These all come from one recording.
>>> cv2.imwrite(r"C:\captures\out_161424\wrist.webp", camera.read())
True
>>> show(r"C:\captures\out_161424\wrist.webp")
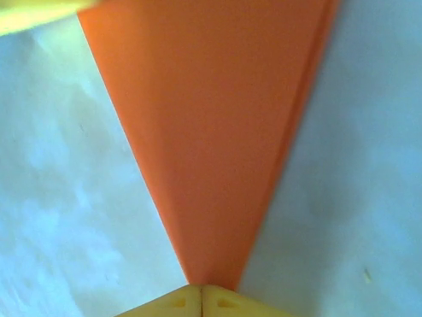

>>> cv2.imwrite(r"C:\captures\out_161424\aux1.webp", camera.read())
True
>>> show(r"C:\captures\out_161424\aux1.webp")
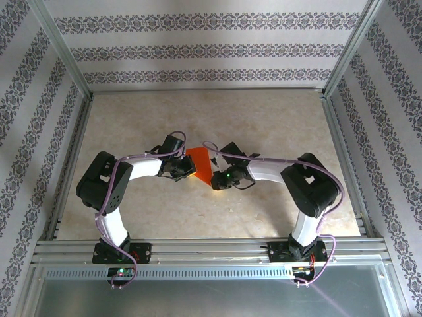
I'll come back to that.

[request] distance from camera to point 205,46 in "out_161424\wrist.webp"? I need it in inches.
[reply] 3.2 in
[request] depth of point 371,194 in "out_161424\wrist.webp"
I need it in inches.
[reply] 2.8 in
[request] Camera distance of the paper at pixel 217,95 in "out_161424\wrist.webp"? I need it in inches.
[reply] 3.2 in
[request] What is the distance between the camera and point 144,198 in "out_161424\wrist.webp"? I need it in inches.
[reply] 3.9 in
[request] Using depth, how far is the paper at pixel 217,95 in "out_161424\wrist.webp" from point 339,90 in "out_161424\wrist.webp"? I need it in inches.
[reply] 1.1 in
